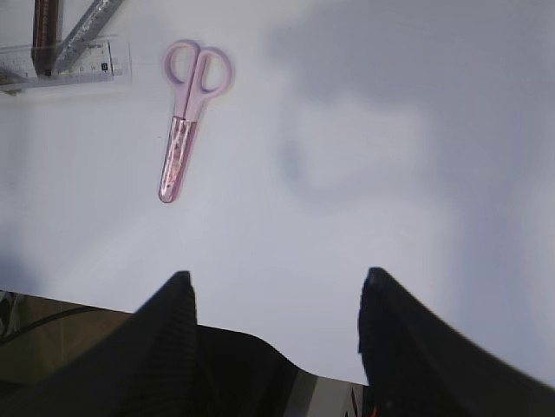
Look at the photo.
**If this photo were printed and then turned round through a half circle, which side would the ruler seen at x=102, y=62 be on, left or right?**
right

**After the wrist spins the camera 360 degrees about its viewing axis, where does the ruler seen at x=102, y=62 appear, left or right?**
left

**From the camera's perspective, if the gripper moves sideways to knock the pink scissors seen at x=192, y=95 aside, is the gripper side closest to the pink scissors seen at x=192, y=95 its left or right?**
left

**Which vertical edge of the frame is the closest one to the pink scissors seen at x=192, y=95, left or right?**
left

